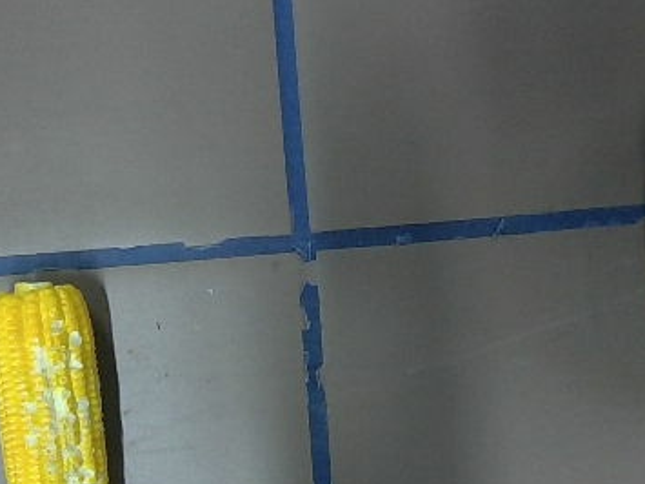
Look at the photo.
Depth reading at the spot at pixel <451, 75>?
45.1 cm

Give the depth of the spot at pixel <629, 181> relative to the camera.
46.1 cm

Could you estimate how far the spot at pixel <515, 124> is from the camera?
45.5 cm

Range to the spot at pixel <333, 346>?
45.0 cm

